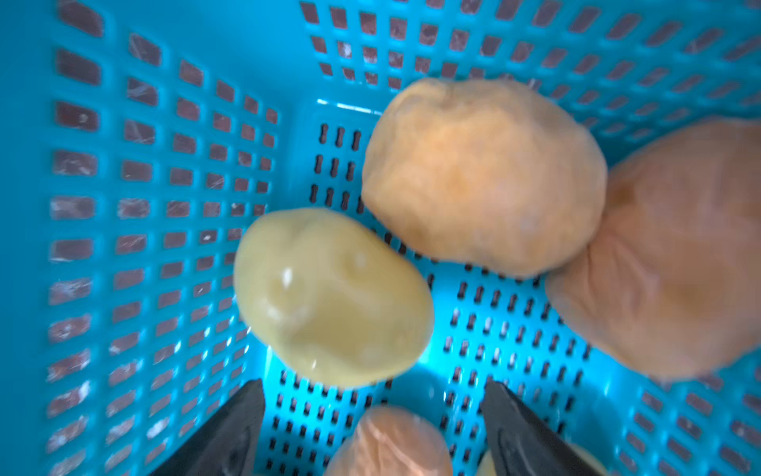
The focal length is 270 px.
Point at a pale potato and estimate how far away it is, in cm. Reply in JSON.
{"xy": [329, 296], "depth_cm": 10.3}
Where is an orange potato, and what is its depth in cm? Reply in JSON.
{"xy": [392, 440], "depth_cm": 13.0}
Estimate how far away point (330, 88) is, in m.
0.130
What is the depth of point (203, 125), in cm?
9.6
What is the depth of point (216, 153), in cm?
10.6
